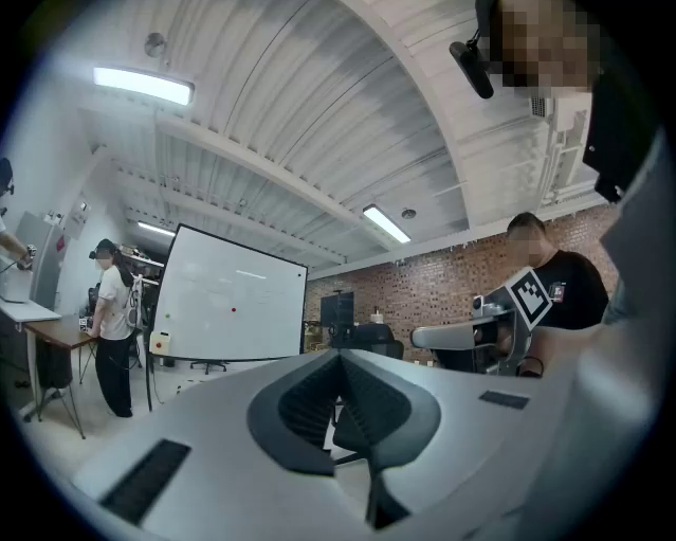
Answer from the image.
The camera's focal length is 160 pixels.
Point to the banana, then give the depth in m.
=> I can't tell, because I don't see any banana.
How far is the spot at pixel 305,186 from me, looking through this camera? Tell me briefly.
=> Roughly 2.40 metres from the viewpoint.
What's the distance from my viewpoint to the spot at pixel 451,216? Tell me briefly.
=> 3.04 metres or so.
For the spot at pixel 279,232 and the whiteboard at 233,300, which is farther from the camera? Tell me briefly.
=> The spot at pixel 279,232, by depth.
